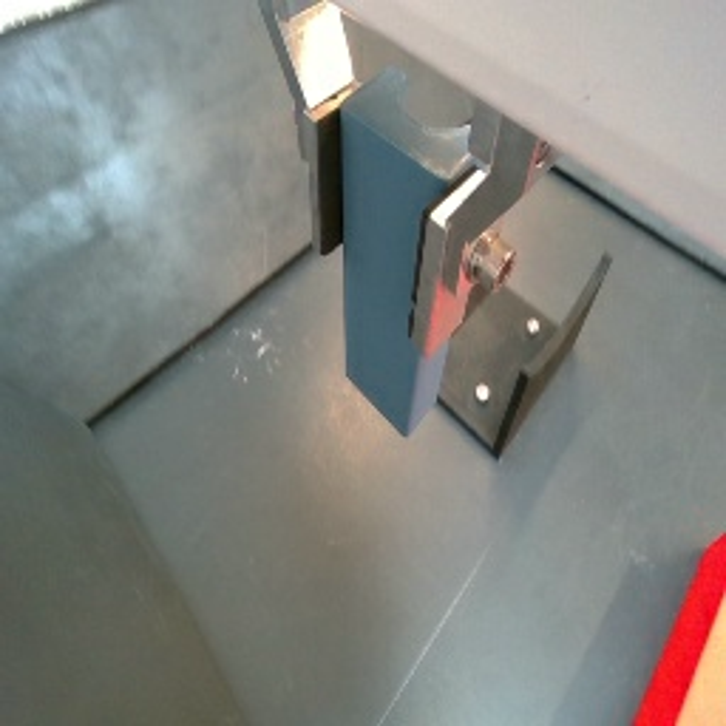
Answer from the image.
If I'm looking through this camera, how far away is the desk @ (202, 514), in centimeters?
30.2 cm
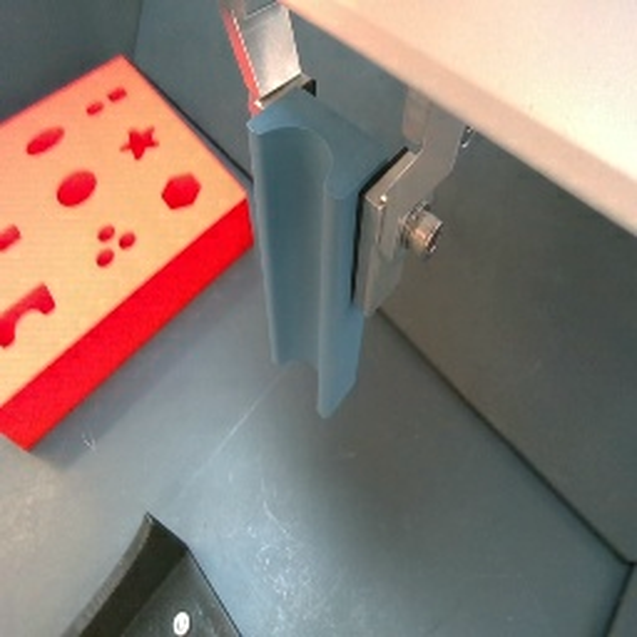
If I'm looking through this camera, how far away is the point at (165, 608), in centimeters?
24.9 cm
